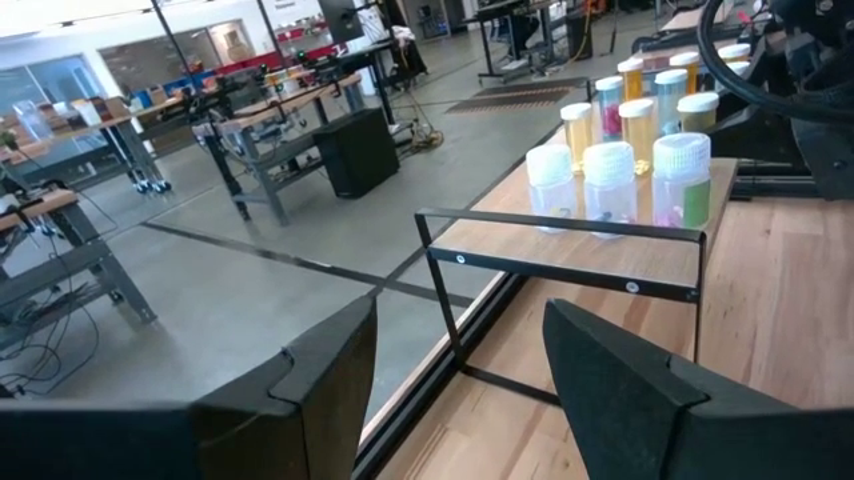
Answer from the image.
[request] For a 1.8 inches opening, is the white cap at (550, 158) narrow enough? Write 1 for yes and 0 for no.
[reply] 1
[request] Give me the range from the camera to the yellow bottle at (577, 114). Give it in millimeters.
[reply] Approx. 380 millimeters.
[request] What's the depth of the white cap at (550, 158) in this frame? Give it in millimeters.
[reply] Approx. 307 millimeters.
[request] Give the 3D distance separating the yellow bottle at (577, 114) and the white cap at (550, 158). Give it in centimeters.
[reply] Approx. 10.1 centimeters.
